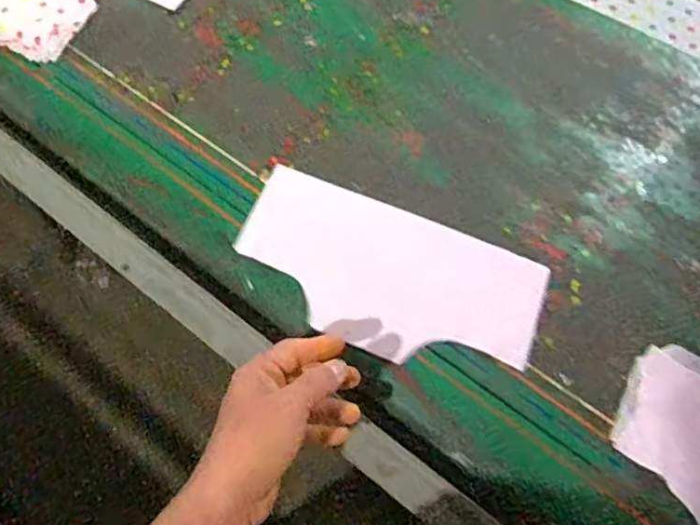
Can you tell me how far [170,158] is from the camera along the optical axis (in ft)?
2.358

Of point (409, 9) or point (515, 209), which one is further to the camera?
point (409, 9)

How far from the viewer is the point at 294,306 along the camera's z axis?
65.5 centimetres

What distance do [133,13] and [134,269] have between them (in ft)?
1.266

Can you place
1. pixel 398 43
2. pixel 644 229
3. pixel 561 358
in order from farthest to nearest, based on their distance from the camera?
pixel 398 43
pixel 644 229
pixel 561 358

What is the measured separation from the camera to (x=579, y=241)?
28.13 inches

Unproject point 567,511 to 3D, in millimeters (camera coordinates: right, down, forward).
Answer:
(199, 229, 605)

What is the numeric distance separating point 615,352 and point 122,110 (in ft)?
2.079

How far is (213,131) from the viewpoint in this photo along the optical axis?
0.738m

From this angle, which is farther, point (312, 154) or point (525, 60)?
point (525, 60)

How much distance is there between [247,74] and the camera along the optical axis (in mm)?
782

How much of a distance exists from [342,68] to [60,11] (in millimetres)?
393

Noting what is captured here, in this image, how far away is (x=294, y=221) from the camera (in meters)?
0.695

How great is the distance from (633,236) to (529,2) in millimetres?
373

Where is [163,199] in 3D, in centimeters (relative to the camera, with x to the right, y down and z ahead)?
(-22.0, -7.4, 70.2)

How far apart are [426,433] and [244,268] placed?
254mm

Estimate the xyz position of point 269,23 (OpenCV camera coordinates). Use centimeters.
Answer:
(-11.2, -33.1, 82.4)

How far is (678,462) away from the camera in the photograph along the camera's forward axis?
2.045ft

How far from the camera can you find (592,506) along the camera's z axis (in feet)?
1.981

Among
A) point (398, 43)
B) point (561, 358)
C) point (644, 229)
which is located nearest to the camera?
point (561, 358)

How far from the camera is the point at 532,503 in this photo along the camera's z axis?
60.9 centimetres

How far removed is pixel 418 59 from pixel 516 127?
15.4cm

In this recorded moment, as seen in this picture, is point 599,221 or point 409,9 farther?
point 409,9
